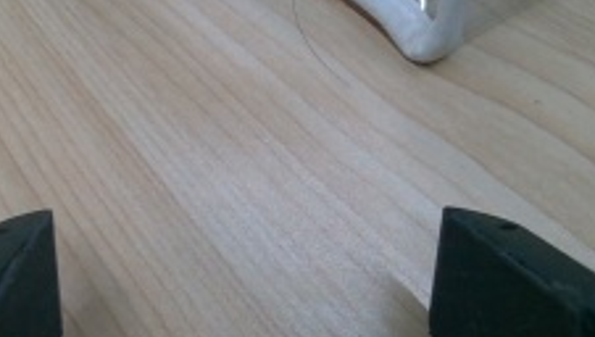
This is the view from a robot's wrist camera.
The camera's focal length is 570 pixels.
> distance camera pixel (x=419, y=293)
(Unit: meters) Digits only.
0.112
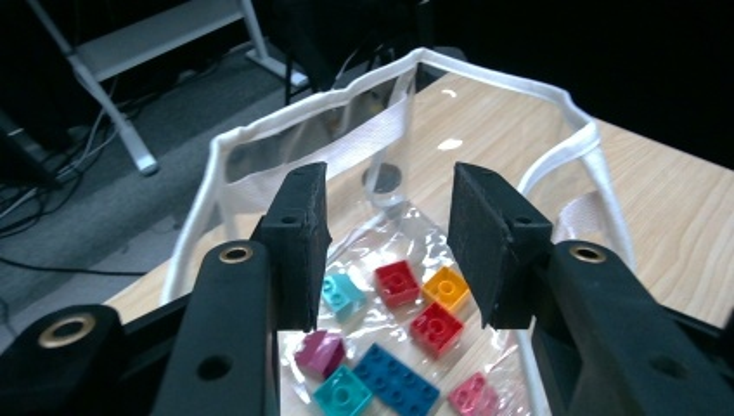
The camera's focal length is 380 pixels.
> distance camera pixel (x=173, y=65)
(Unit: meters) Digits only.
1.918
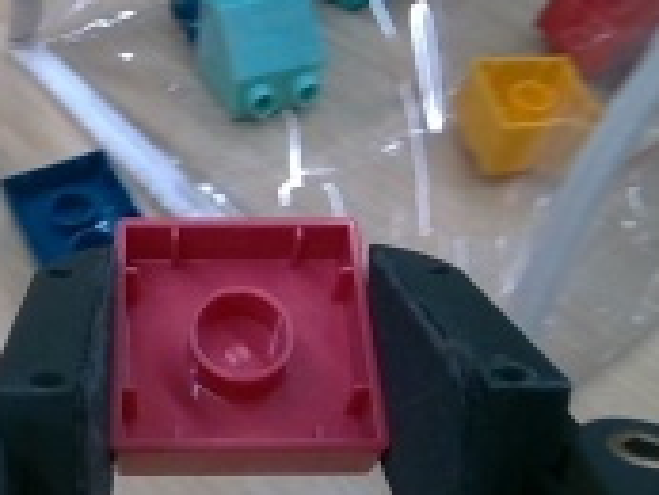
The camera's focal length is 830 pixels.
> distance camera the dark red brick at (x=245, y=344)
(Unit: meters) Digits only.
0.101
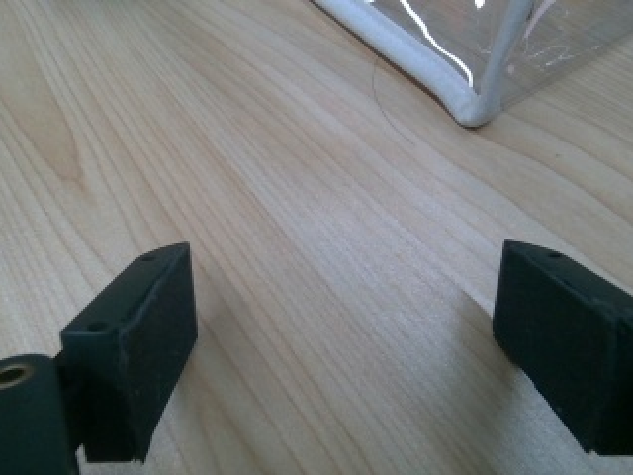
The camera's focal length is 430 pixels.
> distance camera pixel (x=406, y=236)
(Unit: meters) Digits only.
0.117
